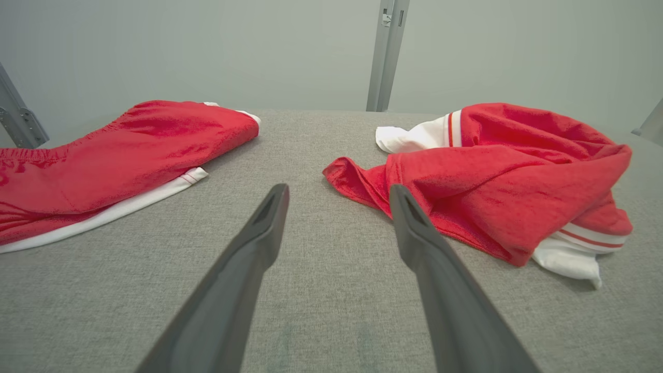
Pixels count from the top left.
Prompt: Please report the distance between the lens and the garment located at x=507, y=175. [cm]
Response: The depth is 18.6 cm.

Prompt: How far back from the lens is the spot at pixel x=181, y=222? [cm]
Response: Depth: 20.1 cm.

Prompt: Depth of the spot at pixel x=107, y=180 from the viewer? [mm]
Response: Looks like 198 mm.

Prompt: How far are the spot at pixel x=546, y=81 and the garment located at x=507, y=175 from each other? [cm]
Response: Close to 78.8 cm.

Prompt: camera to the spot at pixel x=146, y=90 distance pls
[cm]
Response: That's 62.3 cm.

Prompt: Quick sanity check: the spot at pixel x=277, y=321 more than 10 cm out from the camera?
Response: yes

